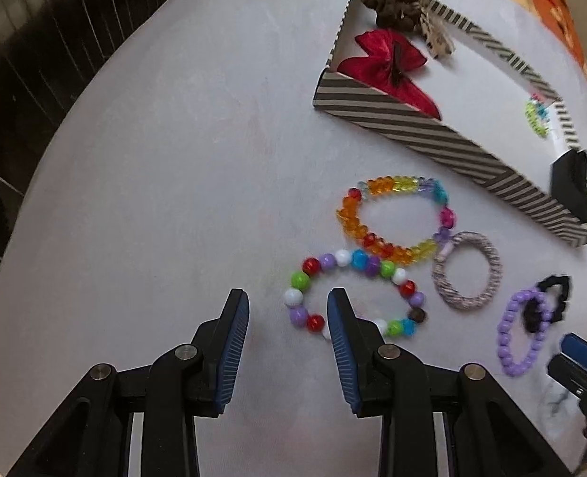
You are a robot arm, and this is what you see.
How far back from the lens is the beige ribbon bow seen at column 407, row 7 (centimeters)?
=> about 20.9cm
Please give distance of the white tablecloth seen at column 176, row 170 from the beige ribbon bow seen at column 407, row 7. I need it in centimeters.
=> about 27.5cm
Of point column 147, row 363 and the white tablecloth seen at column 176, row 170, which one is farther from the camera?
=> the white tablecloth seen at column 176, row 170
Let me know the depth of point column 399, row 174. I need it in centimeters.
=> about 18.0cm
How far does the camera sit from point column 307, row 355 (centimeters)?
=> about 14.1cm
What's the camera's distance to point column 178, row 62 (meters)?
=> about 0.170m
